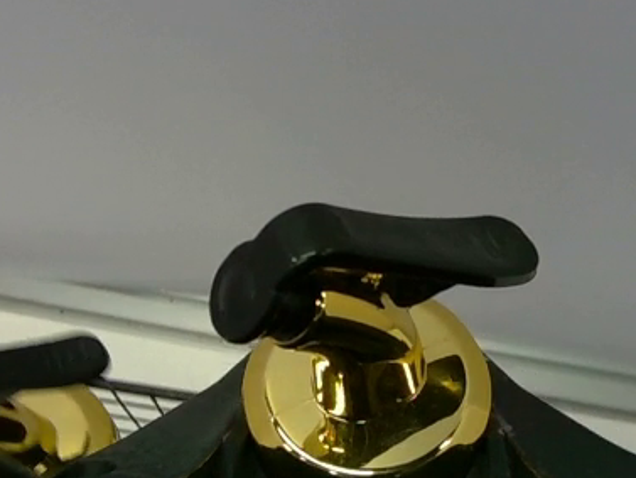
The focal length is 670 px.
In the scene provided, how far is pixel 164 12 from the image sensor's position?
0.32 metres

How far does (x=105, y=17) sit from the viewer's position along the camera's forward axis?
326 millimetres

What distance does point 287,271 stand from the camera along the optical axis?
6.8cm

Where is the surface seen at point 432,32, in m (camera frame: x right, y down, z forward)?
(0.050, -0.089, 0.287)

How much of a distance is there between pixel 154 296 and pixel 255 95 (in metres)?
0.24

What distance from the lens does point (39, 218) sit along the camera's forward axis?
0.47 m

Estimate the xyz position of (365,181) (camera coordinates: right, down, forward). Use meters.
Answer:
(0.027, -0.032, 0.368)

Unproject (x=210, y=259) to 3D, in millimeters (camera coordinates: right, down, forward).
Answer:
(-74, 14, 466)

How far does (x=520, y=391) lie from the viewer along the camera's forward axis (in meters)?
0.10

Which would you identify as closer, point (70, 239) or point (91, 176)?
point (91, 176)

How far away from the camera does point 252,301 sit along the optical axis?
0.07 metres

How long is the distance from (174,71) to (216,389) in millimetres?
264

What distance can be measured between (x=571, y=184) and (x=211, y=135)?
0.19 metres

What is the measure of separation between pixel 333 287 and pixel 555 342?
40.8cm

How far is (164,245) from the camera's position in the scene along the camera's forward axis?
463mm

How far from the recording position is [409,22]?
0.939 ft

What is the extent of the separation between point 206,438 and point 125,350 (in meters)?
0.43

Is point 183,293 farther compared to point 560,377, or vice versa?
point 183,293

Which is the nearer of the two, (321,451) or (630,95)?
(321,451)

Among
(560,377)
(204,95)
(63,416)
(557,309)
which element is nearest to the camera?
(63,416)

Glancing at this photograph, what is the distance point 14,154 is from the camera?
426 mm

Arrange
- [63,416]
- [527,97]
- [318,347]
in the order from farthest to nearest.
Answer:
[527,97] > [63,416] > [318,347]

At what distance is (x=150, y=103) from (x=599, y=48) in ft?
0.74
